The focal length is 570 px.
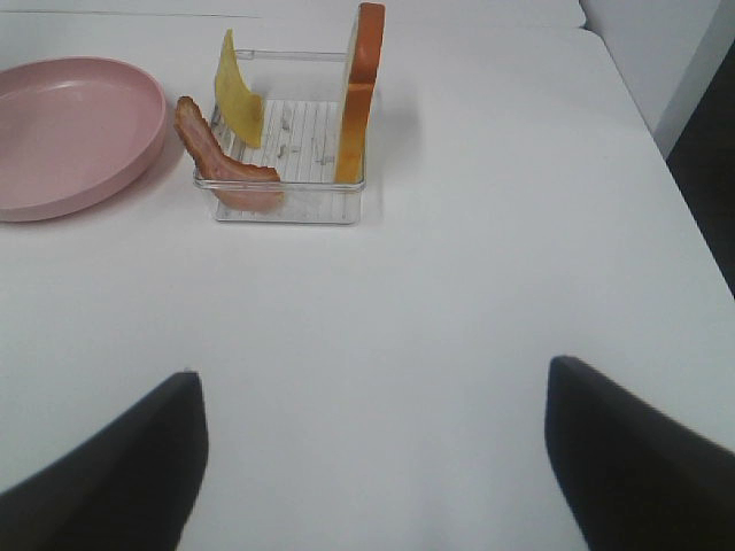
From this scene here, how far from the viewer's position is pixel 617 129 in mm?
560

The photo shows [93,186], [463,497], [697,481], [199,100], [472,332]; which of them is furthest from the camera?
[199,100]

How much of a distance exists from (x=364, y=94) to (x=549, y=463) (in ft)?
0.913

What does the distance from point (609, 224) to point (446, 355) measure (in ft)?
0.633

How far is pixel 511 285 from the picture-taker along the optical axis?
43.5 cm

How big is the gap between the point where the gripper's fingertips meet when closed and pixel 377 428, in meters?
0.252

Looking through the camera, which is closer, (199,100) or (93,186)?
(93,186)

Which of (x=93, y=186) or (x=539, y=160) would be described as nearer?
(x=93, y=186)

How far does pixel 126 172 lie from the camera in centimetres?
47.4

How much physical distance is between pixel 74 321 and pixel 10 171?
17.9 cm

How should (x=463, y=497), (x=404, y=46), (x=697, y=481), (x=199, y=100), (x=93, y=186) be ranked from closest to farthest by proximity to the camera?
(x=697, y=481), (x=463, y=497), (x=93, y=186), (x=199, y=100), (x=404, y=46)

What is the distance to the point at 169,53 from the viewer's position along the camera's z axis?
625 millimetres

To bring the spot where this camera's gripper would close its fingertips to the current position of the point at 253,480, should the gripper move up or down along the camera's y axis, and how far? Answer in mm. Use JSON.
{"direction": "down", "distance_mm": 101}

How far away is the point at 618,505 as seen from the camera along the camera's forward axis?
3.63 inches

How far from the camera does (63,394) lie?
14.62 inches

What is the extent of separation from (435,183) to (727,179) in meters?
0.312

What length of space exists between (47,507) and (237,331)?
33.8 cm

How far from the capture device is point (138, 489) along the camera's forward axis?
88 millimetres

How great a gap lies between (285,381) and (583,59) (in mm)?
489

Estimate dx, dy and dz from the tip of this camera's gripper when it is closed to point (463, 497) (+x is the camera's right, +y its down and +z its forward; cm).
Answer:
(5.5, 10.9, 21.5)

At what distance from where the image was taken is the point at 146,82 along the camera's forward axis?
0.549 metres

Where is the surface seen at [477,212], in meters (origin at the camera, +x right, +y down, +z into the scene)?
(0.092, -0.035, 0.484)

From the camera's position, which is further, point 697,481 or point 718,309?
point 718,309

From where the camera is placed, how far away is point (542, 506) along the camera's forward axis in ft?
1.092

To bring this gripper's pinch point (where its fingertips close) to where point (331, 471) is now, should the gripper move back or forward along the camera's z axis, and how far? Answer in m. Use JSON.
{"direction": "forward", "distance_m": 0.223}

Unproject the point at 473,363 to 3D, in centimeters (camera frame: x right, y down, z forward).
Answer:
(7.2, 7.4, 39.2)

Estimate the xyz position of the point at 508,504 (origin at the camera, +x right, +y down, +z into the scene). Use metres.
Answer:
(0.081, 0.144, 0.333)
